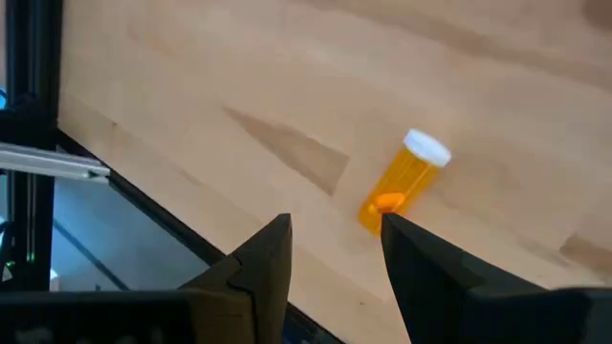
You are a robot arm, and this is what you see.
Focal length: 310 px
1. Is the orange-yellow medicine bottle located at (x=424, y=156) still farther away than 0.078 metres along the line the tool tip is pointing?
No.
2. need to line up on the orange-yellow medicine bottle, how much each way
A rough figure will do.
In the plane perpendicular to the gripper's axis, the tool must move to align with the orange-yellow medicine bottle by 0.05 metres right and 0.01 metres up.
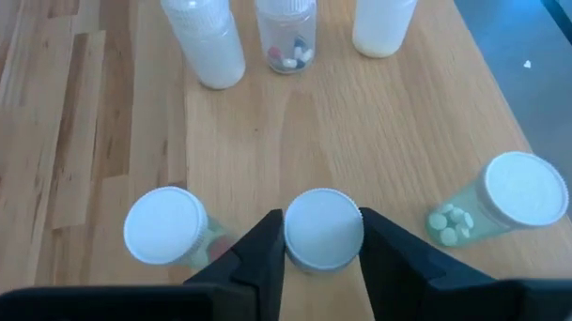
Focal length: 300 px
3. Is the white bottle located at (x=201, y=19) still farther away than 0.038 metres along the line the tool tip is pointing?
Yes.
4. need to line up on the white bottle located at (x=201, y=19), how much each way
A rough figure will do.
In the plane perpendicular to the gripper's axis, the tool must move to align with the white bottle located at (x=201, y=19) by 0.06 metres left and 0.07 metres up.
